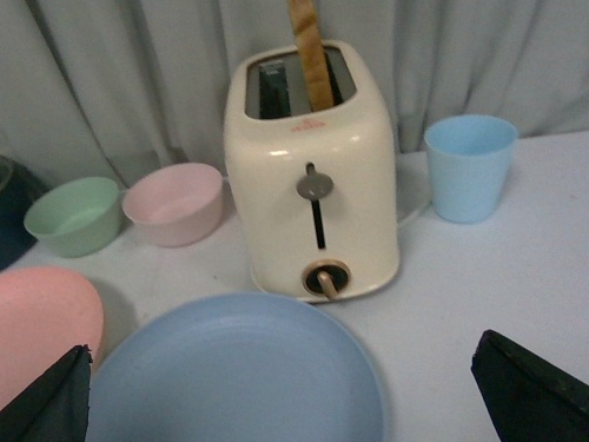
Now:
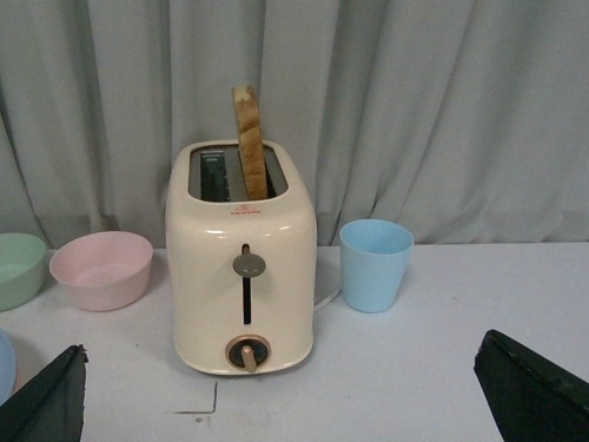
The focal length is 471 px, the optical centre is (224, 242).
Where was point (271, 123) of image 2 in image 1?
[335, 18]
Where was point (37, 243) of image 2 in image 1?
[110, 185]
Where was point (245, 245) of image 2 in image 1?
[309, 164]
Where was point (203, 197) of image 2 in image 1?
[262, 116]
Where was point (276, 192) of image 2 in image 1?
[343, 99]
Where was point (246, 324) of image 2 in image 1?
[321, 249]
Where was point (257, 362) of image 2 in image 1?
[337, 288]
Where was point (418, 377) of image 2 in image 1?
[526, 291]
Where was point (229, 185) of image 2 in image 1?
[290, 98]
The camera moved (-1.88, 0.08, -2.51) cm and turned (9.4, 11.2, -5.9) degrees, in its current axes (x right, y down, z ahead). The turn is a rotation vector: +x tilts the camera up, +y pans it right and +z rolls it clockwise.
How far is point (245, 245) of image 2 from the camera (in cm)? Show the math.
Same point in image 1: (309, 164)
Lens distortion: small
Without the rotation = (309, 164) rotated by (-9.4, -11.2, 5.9) degrees = (219, 247)
Shift in x = 219 - 245 = -26 px
Pixels from centre = 219 - 224 = -5 px
Depth = (focal length * move right - pixels from centre * move ahead) / shift = (471 * (-1.88) - (-5) * (-2.51)) / (-26) = (-885.48 - 12.55) / (-26) = -898.03 / (-26) = 34.5 cm
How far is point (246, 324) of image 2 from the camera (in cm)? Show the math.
Same point in image 1: (321, 249)
Lens distortion: small
Without the rotation = (321, 249) rotated by (-9.4, -11.2, 5.9) degrees = (223, 332)
Shift in x = 223 - 246 = -23 px
Pixels from centre = 223 - 224 = -1 px
Depth = (focal length * move right - pixels from centre * move ahead) / shift = (471 * (-1.88) - (-1) * (-2.51)) / (-23) = (-885.48 - 2.51) / (-23) = -887.99 / (-23) = 38.6 cm
